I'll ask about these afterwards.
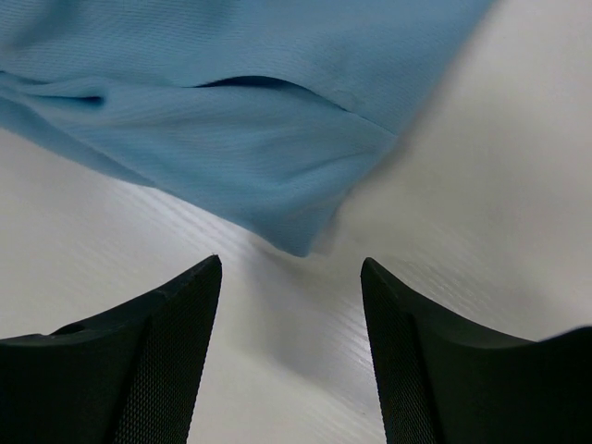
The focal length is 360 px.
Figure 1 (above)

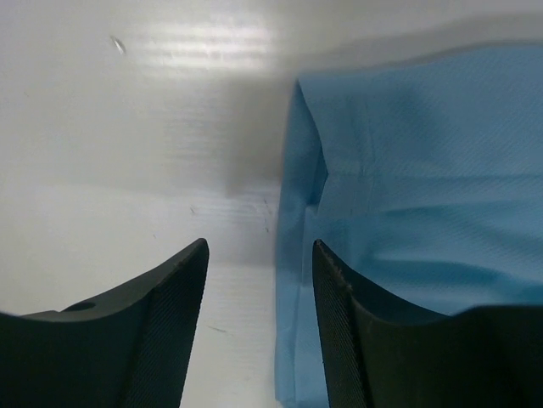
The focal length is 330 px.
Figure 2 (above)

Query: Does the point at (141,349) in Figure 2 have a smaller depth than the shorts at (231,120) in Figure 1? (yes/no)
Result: Yes
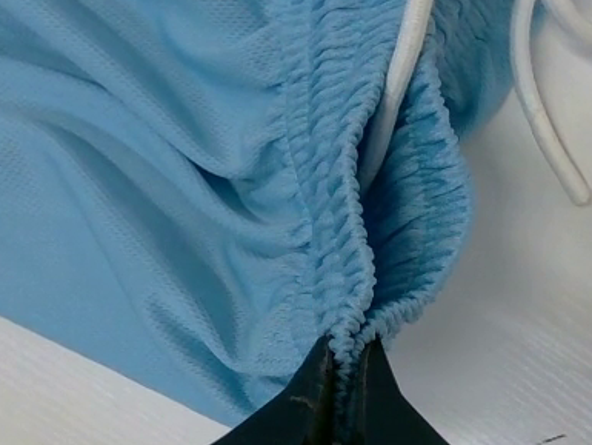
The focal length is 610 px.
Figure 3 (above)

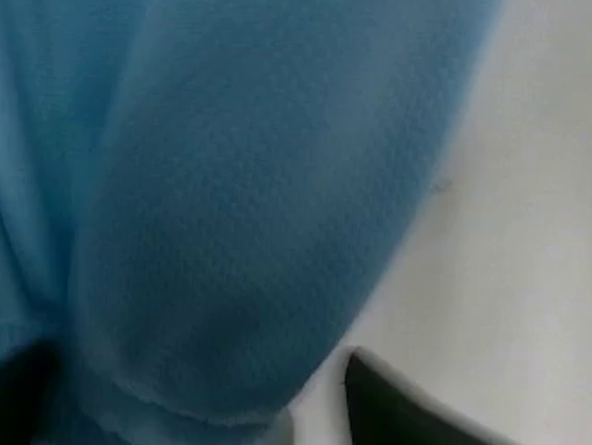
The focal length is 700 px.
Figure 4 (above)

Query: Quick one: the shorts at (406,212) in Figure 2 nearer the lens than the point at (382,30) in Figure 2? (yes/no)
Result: No
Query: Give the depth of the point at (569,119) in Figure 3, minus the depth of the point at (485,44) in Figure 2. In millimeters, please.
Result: 53 mm
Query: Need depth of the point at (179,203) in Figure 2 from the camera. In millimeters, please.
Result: 177 mm
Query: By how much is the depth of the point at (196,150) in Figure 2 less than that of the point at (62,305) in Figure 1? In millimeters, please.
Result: 34 mm
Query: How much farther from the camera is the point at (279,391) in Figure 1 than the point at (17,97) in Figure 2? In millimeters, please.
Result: 35 mm
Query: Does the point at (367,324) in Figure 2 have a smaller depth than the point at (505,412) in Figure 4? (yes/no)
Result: Yes
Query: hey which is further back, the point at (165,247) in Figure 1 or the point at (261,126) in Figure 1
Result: The point at (165,247) in Figure 1
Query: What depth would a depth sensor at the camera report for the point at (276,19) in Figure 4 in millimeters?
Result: 115 mm
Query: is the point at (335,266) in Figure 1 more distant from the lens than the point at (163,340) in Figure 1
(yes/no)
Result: Yes
